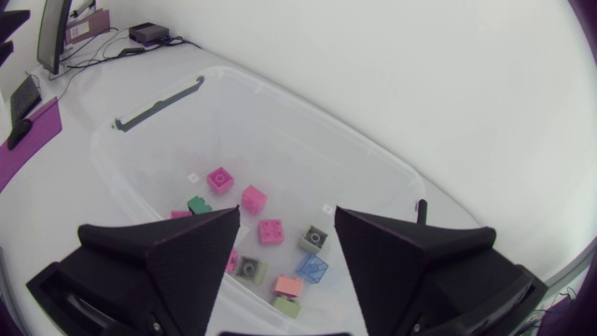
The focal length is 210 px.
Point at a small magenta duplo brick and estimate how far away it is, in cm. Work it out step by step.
Location: (270, 225)
Endpoints: (258, 231), (283, 231)
Apparent size = 283 - 258 = 25 px
Physical size: about 3.4 cm
Depth = focal length * physical size / apparent size = 210 * 3.4 / 25 = 28.6 cm
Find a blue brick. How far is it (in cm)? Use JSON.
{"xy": [312, 269], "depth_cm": 26.0}
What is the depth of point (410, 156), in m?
0.49
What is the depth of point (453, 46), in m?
0.30
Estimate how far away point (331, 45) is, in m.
0.46
